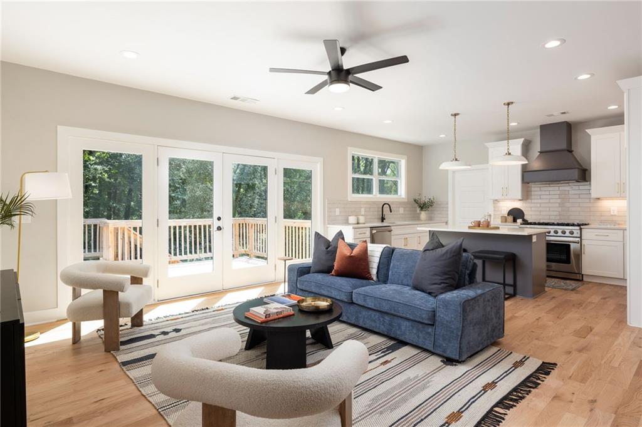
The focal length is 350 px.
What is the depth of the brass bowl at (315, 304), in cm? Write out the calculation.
Edge pixels: (297, 304), (332, 304)
True span ≈ 26.7 cm
Span in the image = 332 − 297 = 35 px
Depth = focal length × true span ÷ span in the image = 350 × 26.7 ÷ 35 = 267.0 cm
